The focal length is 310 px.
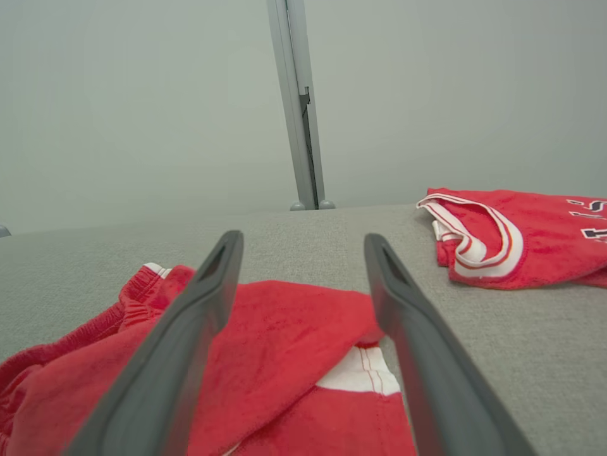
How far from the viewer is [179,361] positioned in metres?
0.06

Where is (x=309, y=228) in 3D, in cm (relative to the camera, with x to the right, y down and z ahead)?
(0.7, 0.0, 38.4)

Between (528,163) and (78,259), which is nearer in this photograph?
(78,259)

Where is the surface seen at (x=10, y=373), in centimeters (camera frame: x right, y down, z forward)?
(-19.5, 9.7, 19.8)

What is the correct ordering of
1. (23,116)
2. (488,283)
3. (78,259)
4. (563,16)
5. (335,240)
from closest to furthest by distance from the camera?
(488,283)
(335,240)
(78,259)
(563,16)
(23,116)

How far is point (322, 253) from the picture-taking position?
327mm

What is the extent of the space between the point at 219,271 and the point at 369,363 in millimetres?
152

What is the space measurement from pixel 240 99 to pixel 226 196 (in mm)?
235

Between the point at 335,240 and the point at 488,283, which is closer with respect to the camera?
the point at 488,283

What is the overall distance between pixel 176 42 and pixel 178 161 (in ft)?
0.83

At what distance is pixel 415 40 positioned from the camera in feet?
1.78

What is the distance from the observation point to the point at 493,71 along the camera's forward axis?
54.6cm

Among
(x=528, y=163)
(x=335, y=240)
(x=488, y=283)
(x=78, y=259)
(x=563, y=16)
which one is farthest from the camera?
(x=528, y=163)

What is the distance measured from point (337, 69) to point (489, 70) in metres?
0.28

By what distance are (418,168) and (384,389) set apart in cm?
56.4

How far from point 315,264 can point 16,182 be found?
39.02 inches

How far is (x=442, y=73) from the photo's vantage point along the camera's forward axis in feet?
1.84

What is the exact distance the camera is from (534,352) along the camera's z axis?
199 millimetres

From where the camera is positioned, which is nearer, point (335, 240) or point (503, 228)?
point (503, 228)

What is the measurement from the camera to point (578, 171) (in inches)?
23.80

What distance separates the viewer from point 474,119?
590 millimetres

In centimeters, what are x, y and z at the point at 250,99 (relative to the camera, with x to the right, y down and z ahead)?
(-11.2, -26.8, 63.9)

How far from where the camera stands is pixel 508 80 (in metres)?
0.55
